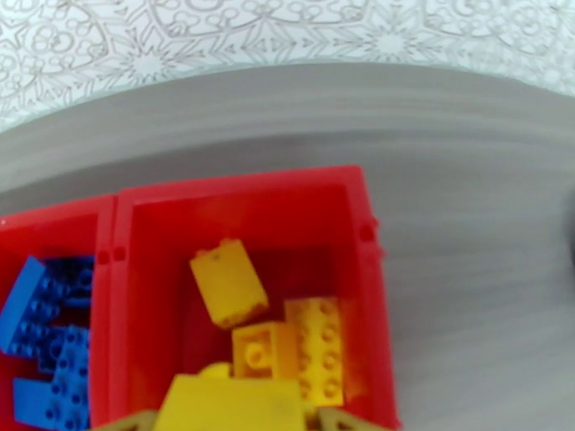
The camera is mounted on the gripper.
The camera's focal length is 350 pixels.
Input: Sliding the blue lego at 34,299 straight sideways out of the frame, which way is the shorter trip, left or right?
Output: Left.
Input: If the yellow lego at 234,294 stays put and the blue lego at 34,299 is nudged so they touch, which way is the blue lego at 34,299 nudged, left or right, as the camera sees it?
Output: Right.
